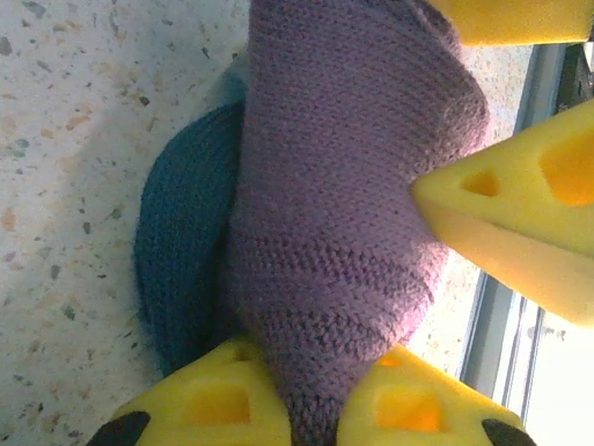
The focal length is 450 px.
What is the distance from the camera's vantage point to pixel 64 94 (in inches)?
3.43

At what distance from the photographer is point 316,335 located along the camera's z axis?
0.069 m

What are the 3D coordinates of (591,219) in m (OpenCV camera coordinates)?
(0.039, 0.000, 0.059)

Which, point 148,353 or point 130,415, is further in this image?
point 148,353

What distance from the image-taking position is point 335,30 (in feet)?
0.238

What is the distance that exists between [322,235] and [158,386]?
3.5 centimetres

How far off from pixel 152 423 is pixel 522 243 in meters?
0.058

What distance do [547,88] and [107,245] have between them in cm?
32.6

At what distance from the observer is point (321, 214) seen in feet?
0.239

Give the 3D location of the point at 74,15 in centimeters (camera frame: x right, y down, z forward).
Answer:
(-4.4, -4.1, 8.8)

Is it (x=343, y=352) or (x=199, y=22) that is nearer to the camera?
(x=343, y=352)

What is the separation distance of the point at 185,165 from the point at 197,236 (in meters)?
0.014

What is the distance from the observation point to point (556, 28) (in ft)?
0.377

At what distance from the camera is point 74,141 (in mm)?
88

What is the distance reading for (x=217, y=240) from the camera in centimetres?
8.4

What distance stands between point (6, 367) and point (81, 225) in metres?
0.028

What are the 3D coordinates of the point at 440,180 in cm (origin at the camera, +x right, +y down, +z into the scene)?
(2.4, -0.7, 7.5)

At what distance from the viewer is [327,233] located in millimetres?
72

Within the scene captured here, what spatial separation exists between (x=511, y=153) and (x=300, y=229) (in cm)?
3.5

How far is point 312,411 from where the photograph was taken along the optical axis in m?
0.065

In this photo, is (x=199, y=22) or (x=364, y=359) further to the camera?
(x=199, y=22)
